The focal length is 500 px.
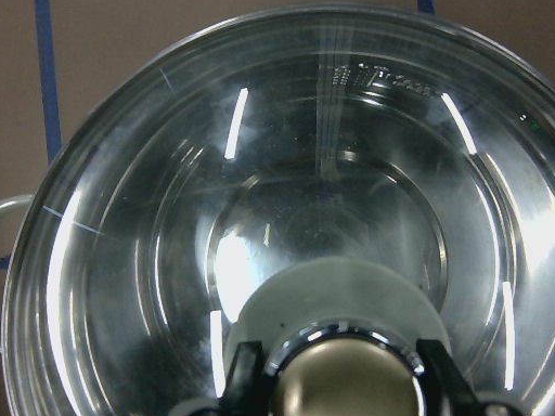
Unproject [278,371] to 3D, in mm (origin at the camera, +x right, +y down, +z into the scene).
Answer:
(0, 42, 133)

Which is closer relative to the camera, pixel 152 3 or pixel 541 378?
pixel 541 378

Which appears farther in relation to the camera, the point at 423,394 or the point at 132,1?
the point at 132,1

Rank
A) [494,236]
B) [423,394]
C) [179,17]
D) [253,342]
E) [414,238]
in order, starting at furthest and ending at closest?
1. [179,17]
2. [414,238]
3. [494,236]
4. [253,342]
5. [423,394]

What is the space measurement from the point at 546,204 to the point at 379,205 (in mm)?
95

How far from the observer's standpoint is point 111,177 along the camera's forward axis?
8.30 inches

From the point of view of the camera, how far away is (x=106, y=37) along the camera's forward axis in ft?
1.06

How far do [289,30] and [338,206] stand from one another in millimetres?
125

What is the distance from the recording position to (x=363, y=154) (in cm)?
27.7

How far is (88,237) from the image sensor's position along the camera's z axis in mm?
215

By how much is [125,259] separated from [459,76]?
0.559 ft

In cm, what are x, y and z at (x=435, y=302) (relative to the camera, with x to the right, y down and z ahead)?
(8.8, 5.3, 27.9)

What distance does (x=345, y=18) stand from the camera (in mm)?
182

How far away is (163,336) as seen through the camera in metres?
0.27

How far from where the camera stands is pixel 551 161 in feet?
0.61

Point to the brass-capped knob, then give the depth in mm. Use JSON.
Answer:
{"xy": [344, 393], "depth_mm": 130}

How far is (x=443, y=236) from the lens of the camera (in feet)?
0.90

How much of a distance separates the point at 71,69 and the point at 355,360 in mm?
280
